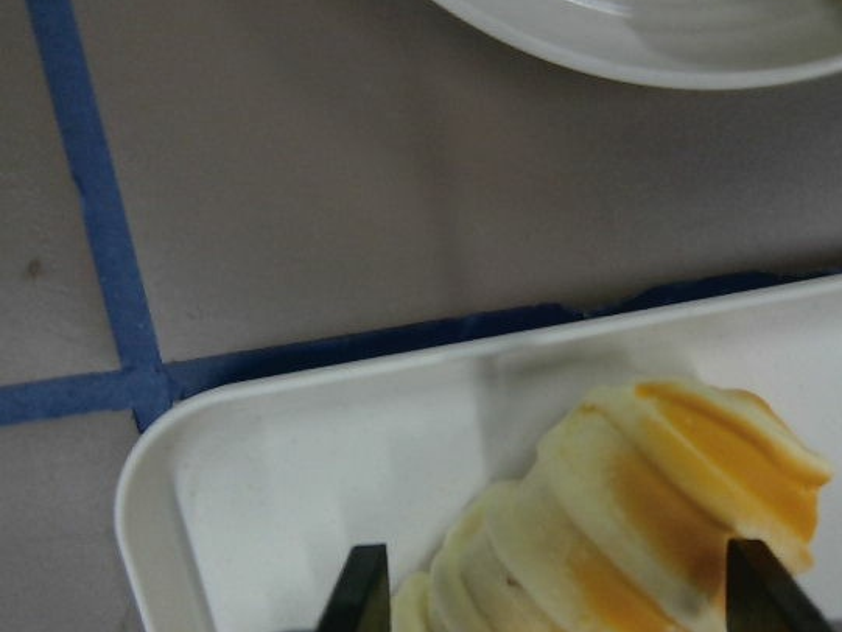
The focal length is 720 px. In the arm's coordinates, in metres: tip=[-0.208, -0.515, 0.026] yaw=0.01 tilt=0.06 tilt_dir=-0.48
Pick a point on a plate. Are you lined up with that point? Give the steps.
Plate: at (682, 13)
Spot straight below the gripper: (555, 572)
Offset right in the picture ≈ 0.032 m
Offset up in the picture ≈ 0.122 m
Picture right, in the arm's axes = (cos(yaw), sin(yaw)) = (cos(0.01), sin(0.01)) = (1.000, 0.010)
Picture up, in the arm's axes = (-sin(yaw), cos(yaw)) = (-0.010, 1.000)
Move = offset right × picture right + offset up × picture up = 0.032 × (1.000, 0.010) + 0.122 × (-0.010, 1.000) = (0.031, 0.122) m
New position = tip + move = (-0.208, -0.515) + (0.031, 0.122) = (-0.177, -0.393) m
Distance to move = √(0.031² + 0.122²) = 0.126 m
Lined up (within 0.02 m)? 0.126 ≥ 0.02, so no
